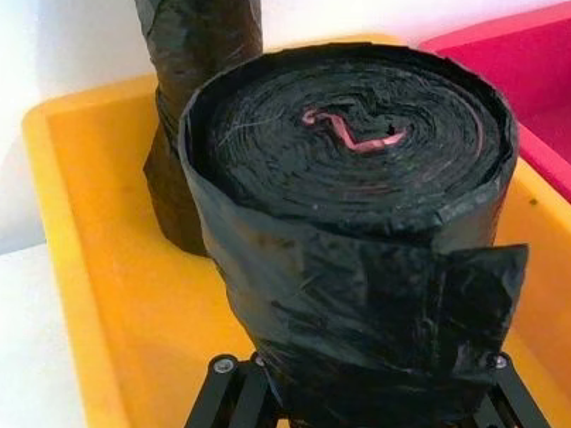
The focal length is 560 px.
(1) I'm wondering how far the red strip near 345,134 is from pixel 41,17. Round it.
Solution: The distance is about 18 cm.
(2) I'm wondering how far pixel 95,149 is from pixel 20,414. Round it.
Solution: The distance is about 12 cm.
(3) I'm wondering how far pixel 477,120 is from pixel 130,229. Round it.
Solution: The distance is about 23 cm.
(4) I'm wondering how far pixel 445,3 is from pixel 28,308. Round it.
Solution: The distance is about 26 cm.
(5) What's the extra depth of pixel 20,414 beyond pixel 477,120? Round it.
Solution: 12 cm.
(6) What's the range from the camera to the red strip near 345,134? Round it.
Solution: Estimated at 10 cm.
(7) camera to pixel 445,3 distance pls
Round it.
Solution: Somewhere near 30 cm.
